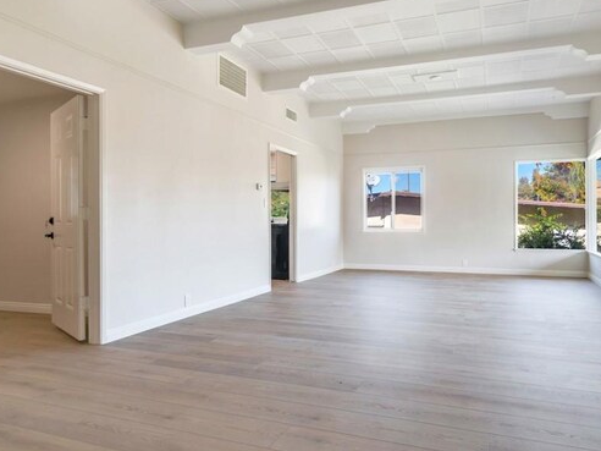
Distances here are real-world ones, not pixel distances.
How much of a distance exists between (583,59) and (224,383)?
5.40 m

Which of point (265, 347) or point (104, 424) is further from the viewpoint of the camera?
point (265, 347)

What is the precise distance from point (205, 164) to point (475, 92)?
170 inches

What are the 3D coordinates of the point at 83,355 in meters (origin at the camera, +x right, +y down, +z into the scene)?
(-1.69, 1.02, 3.42)

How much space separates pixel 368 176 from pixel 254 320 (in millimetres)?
5336

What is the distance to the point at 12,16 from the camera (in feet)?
9.99

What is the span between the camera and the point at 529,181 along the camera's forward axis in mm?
7643

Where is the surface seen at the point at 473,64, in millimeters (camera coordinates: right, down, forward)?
(2309, -2150, 5310)

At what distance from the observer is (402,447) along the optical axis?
188 cm

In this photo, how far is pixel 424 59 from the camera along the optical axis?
4.99m

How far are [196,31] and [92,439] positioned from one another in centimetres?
393

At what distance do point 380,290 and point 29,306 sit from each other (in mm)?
4503

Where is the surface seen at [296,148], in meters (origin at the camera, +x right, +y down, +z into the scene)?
(-0.05, -1.30, 6.98)

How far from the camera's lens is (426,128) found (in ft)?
27.2

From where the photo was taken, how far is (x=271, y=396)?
2.50m

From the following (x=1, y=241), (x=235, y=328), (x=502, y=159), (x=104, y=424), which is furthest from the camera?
(x=502, y=159)

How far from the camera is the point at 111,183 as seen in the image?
3.79 m

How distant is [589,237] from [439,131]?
3409 millimetres

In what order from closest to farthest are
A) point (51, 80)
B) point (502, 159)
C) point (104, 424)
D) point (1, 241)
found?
point (104, 424) → point (51, 80) → point (1, 241) → point (502, 159)

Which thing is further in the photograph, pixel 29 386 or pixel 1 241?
pixel 1 241

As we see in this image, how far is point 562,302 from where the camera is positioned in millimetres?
4982

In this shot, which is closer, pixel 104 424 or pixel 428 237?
pixel 104 424

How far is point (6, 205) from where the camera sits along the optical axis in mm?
5436
